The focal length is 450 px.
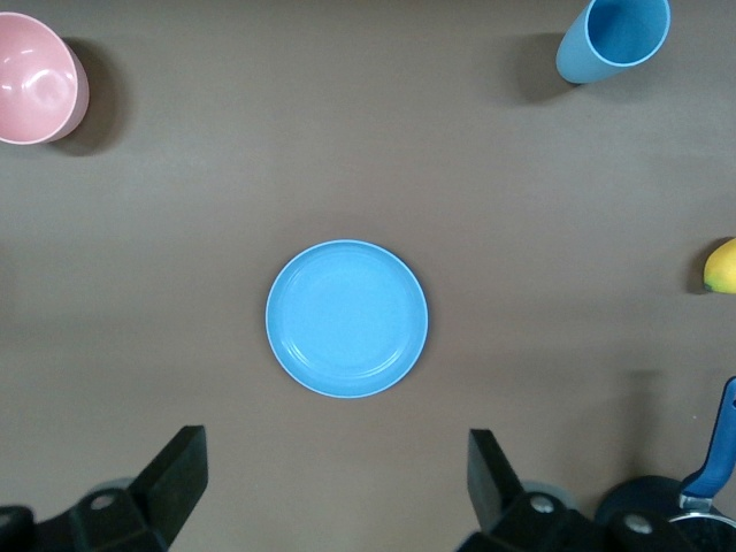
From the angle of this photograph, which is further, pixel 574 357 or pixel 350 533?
pixel 350 533

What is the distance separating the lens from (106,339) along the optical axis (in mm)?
584

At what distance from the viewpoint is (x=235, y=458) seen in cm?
60.6

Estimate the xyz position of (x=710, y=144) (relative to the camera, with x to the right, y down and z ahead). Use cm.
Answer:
(40.7, -16.0, 52.9)

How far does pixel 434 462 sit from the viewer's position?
60.1 cm

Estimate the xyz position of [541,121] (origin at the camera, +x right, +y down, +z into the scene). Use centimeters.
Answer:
(20.4, -18.7, 53.0)

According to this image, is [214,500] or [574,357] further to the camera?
[214,500]

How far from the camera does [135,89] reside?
53.5 cm

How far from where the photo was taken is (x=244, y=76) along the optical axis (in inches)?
20.85

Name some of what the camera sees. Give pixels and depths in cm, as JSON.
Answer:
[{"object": "blue plate", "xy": [346, 319], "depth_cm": 56.7}]

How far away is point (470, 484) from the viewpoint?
143 mm

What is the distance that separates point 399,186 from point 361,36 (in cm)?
18.1

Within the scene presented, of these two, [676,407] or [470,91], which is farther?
[676,407]

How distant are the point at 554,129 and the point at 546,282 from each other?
0.610 feet

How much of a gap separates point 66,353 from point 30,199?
0.670 ft

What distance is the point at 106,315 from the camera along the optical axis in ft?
1.901

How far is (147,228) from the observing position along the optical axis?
0.560m

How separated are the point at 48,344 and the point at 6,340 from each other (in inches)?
2.25
